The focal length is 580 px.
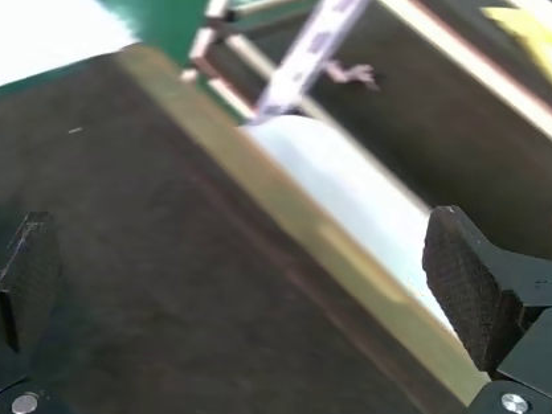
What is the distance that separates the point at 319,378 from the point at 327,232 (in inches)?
4.65

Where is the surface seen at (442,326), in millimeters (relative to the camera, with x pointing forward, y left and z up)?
(450, -123, -89)

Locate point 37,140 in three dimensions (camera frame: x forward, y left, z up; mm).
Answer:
(389, 168, 47)

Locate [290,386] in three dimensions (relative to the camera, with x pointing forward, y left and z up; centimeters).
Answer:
(36.6, -0.8, -11.3)

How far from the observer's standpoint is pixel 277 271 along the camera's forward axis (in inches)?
16.26

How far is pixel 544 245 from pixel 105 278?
118.5cm

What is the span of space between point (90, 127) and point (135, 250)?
4.27 inches

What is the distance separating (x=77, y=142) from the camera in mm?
404

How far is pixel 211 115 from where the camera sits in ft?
1.57

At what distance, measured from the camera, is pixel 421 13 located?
89.9cm

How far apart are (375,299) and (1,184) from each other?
275mm

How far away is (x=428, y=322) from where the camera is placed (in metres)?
0.45

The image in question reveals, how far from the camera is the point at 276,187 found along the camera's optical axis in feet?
1.50

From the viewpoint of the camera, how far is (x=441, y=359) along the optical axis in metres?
0.43

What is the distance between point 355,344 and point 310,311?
0.04 metres

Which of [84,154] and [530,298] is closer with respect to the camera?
[530,298]

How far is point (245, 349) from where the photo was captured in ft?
1.20

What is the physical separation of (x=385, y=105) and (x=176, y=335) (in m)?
1.06

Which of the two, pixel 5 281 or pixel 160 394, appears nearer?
pixel 5 281

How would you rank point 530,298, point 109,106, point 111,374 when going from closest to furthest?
point 530,298 → point 111,374 → point 109,106

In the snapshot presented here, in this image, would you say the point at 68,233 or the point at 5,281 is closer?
the point at 5,281

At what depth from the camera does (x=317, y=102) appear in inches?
47.89

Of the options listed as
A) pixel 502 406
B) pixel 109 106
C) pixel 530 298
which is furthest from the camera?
pixel 109 106
